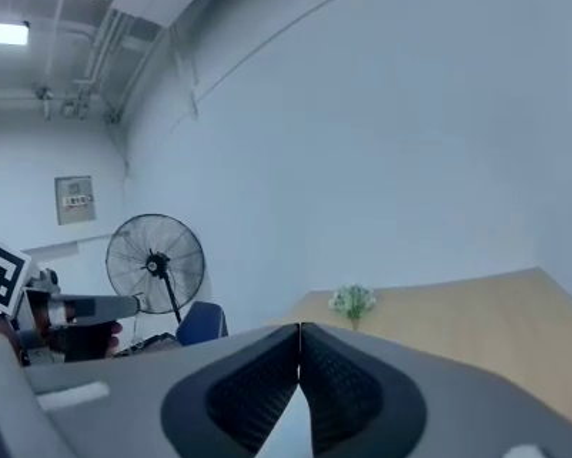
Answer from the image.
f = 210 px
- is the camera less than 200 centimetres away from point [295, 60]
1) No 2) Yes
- 2
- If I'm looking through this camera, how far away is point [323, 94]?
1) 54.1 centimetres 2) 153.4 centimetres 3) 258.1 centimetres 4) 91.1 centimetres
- 4
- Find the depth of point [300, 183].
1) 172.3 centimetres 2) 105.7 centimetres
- 2
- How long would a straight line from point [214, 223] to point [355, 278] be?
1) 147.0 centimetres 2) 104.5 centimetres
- 2
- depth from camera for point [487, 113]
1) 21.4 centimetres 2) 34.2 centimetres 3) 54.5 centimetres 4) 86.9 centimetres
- 3
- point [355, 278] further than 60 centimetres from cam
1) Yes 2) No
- 1
